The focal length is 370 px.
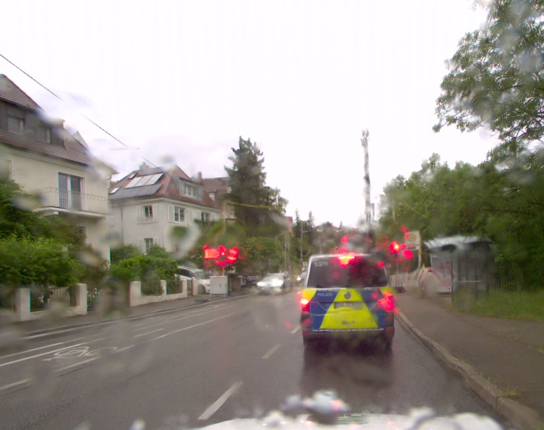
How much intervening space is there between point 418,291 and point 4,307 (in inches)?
751

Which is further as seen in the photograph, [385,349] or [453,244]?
[453,244]

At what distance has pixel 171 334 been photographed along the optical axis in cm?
989

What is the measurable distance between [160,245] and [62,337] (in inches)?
1059

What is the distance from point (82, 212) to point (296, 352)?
68.4ft

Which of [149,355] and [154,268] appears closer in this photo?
[149,355]

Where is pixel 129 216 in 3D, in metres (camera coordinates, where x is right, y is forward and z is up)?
(-13.25, 38.71, -0.40)

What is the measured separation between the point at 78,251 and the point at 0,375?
695 inches

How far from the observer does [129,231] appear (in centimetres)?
3851

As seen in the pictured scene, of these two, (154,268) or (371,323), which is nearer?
(371,323)

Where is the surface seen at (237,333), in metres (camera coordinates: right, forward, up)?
(-0.86, 9.64, -3.07)

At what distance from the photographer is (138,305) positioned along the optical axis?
1870 centimetres

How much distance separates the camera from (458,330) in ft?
26.7

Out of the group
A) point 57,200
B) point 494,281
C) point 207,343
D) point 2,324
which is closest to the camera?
point 207,343

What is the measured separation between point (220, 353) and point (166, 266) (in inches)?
623

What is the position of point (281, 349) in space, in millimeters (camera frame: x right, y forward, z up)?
(179, 6850, -2516)

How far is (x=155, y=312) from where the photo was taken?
52.6 feet

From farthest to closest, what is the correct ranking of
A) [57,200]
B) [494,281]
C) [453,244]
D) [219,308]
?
[57,200]
[494,281]
[219,308]
[453,244]

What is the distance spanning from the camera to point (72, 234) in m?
23.2

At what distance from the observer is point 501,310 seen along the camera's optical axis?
32.8ft

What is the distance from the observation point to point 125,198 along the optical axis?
39.3 metres

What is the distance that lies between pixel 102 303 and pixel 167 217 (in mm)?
17416

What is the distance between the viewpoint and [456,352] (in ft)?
18.7
